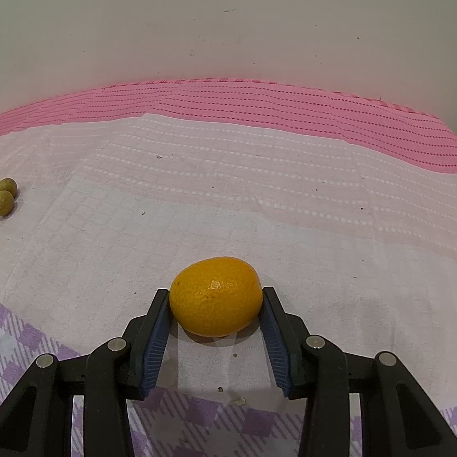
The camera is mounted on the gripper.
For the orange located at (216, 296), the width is 4 centimeters.
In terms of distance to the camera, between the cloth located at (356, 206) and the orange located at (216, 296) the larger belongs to the cloth.
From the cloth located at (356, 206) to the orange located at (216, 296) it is 13 centimeters.
